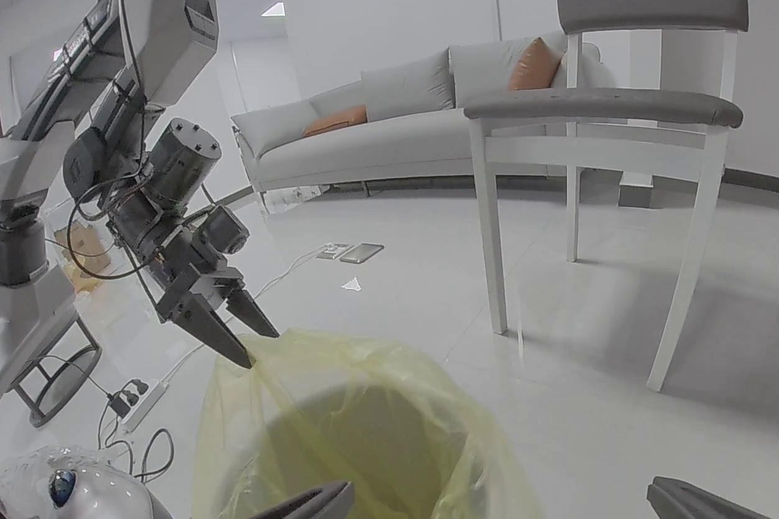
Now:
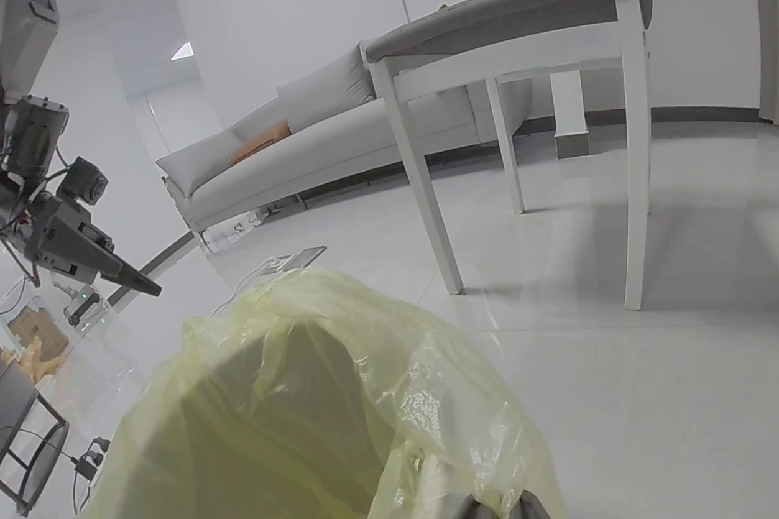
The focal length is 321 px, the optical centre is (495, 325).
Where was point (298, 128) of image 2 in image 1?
[375, 117]
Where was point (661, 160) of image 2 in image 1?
[716, 230]
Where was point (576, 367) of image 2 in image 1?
[590, 433]
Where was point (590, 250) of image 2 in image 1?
[629, 318]
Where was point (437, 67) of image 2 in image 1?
[528, 141]
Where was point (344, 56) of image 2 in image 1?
[431, 58]
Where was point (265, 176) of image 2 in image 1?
[335, 157]
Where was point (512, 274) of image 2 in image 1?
[553, 326]
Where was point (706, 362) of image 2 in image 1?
[702, 456]
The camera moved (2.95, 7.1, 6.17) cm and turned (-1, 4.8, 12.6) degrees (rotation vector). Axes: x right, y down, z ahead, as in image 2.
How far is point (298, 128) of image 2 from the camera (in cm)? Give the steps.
In image 1: (375, 117)
Lens distortion: too large to triangulate
Depth ≈ 167.2 cm
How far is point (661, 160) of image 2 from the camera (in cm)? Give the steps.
In image 1: (716, 230)
Lens distortion: too large to triangulate
Depth ≈ 100.9 cm
